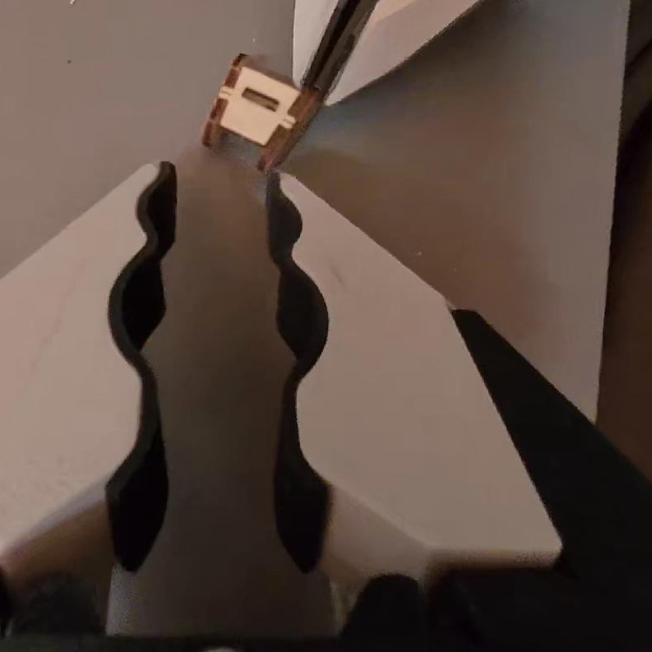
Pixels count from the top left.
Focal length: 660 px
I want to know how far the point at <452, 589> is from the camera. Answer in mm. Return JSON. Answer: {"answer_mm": 69}
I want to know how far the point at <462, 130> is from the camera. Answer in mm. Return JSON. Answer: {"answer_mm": 192}
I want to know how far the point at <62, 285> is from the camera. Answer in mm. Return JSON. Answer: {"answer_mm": 93}
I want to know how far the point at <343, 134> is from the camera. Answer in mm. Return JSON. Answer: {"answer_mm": 179}
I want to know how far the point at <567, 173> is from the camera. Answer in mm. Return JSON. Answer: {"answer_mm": 202}
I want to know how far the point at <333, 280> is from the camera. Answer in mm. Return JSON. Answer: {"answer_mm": 101}
